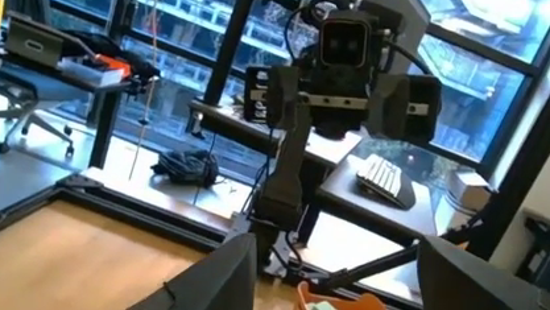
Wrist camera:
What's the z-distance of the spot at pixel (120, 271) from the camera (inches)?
25.3
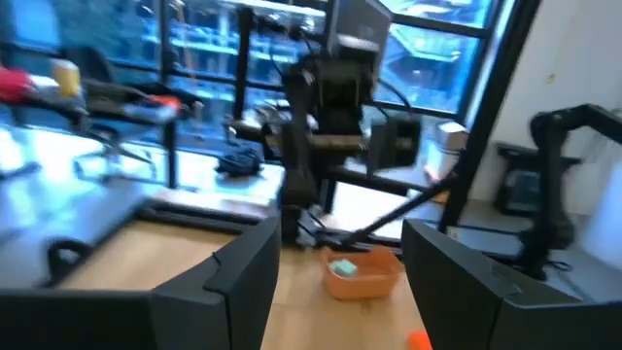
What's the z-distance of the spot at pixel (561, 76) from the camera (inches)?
108.9
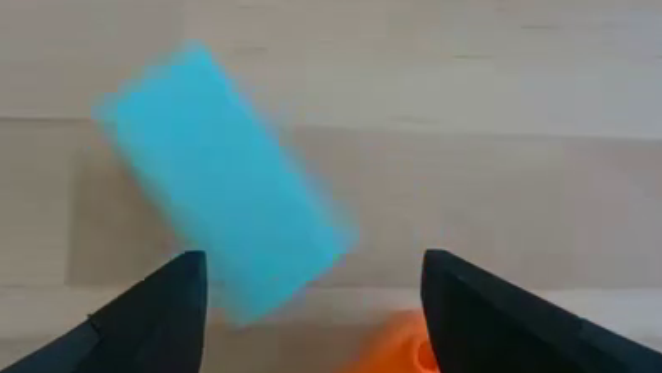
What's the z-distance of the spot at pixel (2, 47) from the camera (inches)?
6.0
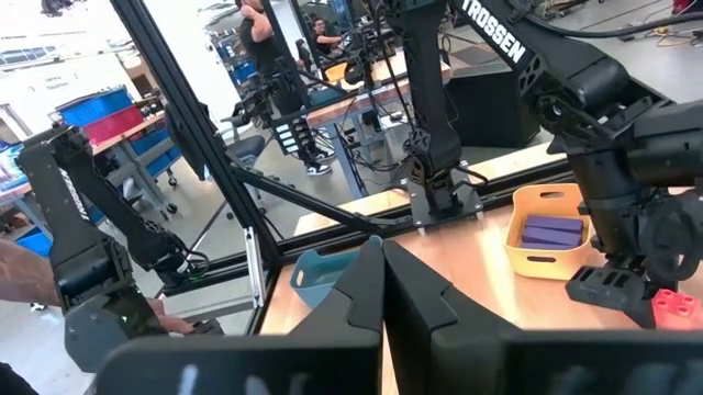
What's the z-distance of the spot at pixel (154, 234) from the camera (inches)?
27.9
